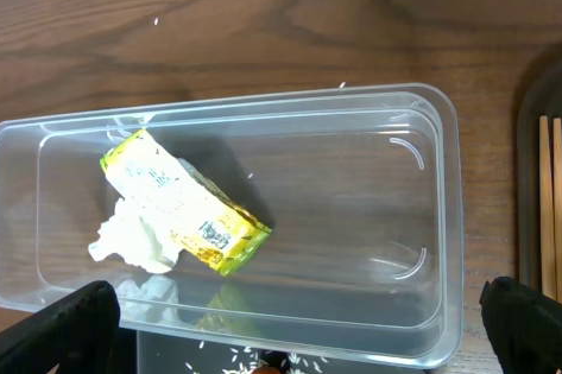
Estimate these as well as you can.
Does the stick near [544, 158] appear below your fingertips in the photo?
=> No.
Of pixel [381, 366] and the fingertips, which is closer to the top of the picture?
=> The fingertips.
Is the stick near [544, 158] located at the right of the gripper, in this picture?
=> Yes.
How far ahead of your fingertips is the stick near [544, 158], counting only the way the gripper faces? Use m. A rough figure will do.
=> 0.15 m.
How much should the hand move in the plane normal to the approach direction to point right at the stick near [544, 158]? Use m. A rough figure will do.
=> 0.15 m to the right, 0.03 m down.
